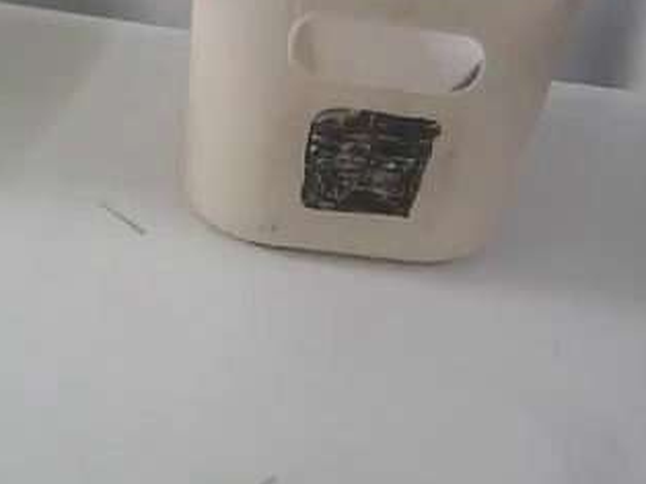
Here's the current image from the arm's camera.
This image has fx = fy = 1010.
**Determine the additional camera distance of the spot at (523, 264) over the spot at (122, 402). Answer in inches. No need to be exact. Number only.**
6

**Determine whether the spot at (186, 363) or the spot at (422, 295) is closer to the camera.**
spot at (186, 363)

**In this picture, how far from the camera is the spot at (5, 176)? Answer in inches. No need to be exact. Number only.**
21

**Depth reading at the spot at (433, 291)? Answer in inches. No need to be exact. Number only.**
19

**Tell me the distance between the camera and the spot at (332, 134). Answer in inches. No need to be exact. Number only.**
17

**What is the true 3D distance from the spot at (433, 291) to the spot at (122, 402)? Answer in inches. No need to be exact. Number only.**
7

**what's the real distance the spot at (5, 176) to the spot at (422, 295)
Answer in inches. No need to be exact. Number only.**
9

